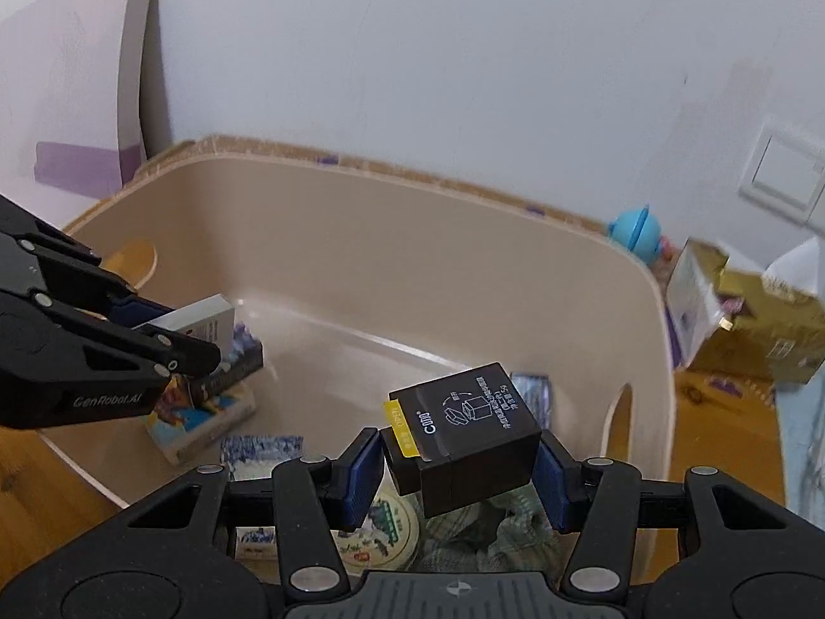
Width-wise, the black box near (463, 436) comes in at 4.2 centimetres.
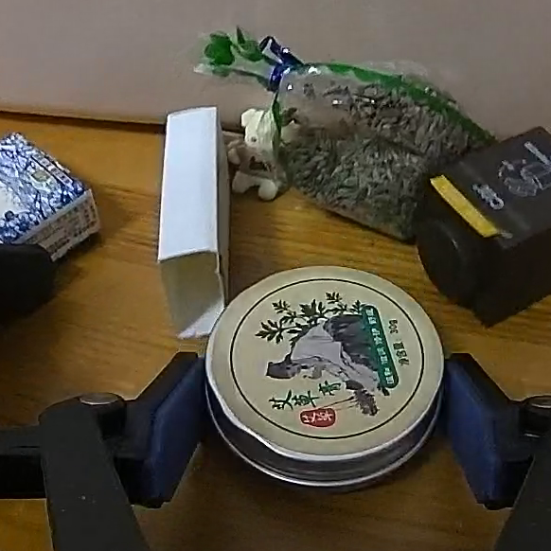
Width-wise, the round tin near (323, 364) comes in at 4.5 centimetres.
